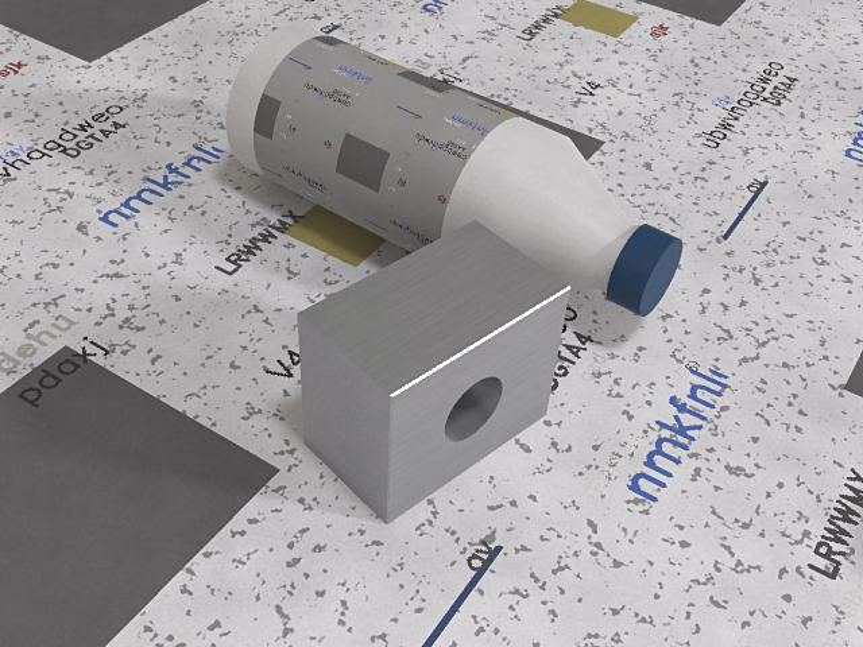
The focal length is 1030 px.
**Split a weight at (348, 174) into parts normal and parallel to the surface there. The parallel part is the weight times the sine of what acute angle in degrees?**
77°

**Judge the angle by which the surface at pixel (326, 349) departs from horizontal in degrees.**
89°

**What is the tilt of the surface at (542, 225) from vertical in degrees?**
32°

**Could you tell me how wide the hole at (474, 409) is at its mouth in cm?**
2.4 centimetres

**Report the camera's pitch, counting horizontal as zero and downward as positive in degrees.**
43°

